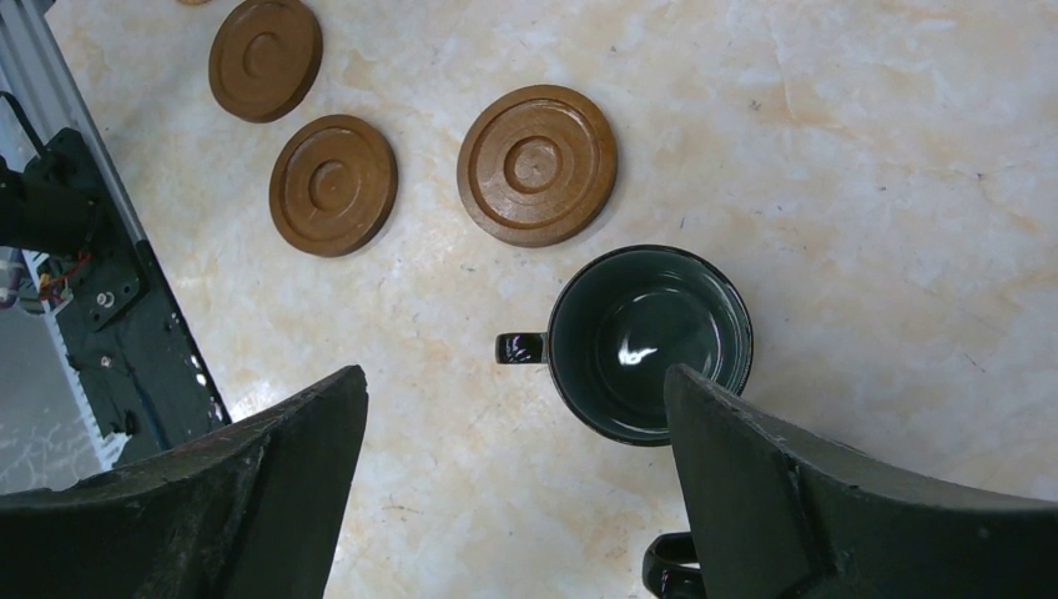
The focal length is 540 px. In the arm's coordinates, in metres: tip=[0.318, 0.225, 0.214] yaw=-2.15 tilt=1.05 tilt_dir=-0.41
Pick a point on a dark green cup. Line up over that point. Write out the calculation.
Dark green cup: pixel (648, 315)
Going straight down, the gripper lands at: (597, 383)
Gap right in the picture ~ 0.026 m
Gap up in the picture ~ 0.040 m
Picture right, in the arm's axes = (cos(yaw), sin(yaw)) = (cos(-2.15), sin(-2.15)) = (-0.547, -0.837)
Picture up, in the arm's axes = (-sin(yaw), cos(yaw)) = (0.837, -0.547)
Move = gap right * picture right + gap up * picture up = 0.026 * (-0.547, -0.837) + 0.040 * (0.837, -0.547) = (0.019, -0.044) m
New position = tip + move = (0.318, 0.225) + (0.019, -0.044) = (0.337, 0.181) m
Distance to move = sqrt(0.019**2 + (-0.044)**2) = 0.048 m
Lined up to begin with (within 0.02 m)? 0.048 >= 0.02, so no
